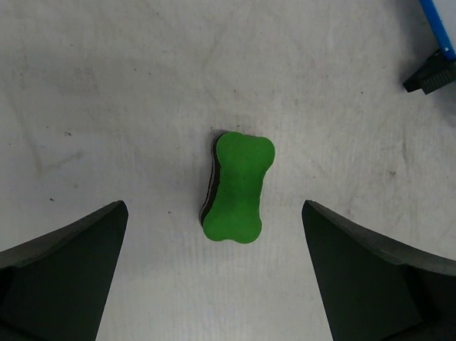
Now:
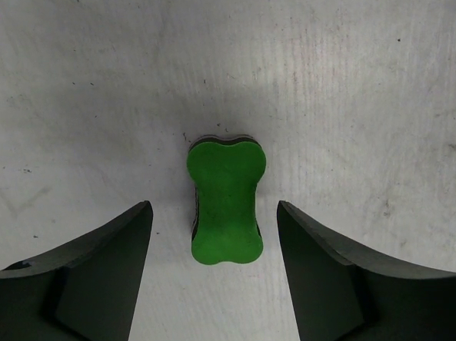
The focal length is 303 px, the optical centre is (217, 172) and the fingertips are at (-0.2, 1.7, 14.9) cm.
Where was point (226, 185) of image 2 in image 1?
[242, 169]
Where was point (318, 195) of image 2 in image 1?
[302, 196]
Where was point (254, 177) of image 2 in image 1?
[264, 166]
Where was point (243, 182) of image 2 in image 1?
[256, 168]
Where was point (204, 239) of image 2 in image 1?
[216, 215]
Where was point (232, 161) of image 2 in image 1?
[251, 149]
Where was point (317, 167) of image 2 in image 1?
[303, 173]
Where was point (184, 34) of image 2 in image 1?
[228, 55]
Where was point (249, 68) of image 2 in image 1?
[267, 89]
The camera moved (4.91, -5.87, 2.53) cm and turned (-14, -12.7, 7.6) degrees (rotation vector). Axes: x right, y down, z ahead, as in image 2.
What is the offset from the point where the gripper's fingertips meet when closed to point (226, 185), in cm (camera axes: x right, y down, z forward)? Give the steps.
Match in image 1: (242, 169)
Lens distortion: small
Without the rotation = (242, 169) rotated by (14, 12.7, -7.6) degrees = (308, 83)
Disparity in y = 83 - 185 = -102 px
Pixels from centre = 83 - 172 = -89 px
Depth = (focal length * move down - pixels from centre * move ahead) / disparity = (303 * (-5.87) - (-89) * 2.53) / (-102) = (-1778.61 - (-225.17)) / (-102) = -1553.44 / (-102) = 15.2 cm
Right of the camera = (x - centre x) * depth / focal length = (226 - 217) * 15.2 / 303 = 0.5 cm
Down from the camera = (y - centre y) * depth / focal length = (185 - 172) * 15.2 / 303 = 0.7 cm
Offset = (right, down, depth) - fingertips = (0.5, 0.7, 15.2) - (-0.2, 1.7, 14.9) = (0.7, -1.0, 0.3) cm
Between the fingers? maybe
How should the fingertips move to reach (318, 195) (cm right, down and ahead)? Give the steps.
Match in image 1: (302, 196)
Lens distortion: small
Without the rotation = (302, 196) rotated by (14, 12.7, -7.6) degrees = (380, 102)
Disparity in y = 102 - 195 = -93 px
Pixels from centre = 102 - 172 = -70 px
Depth = (focal length * move down - pixels from centre * move ahead) / disparity = (303 * (-5.87) - (-70) * 2.53) / (-93) = (-1778.61 - (-177.1)) / (-93) = -1601.51 / (-93) = 17.2 cm
Right of the camera = (x - centre x) * depth / focal length = (318 - 217) * 17.2 / 303 = 5.7 cm
Down from the camera = (y - centre y) * depth / focal length = (195 - 172) * 17.2 / 303 = 1.3 cm
Offset = (right, down, depth) - fingertips = (5.7, 1.3, 17.2) - (-0.2, 1.7, 14.9) = (5.9, -0.4, 2.3) cm
Between the fingers? no
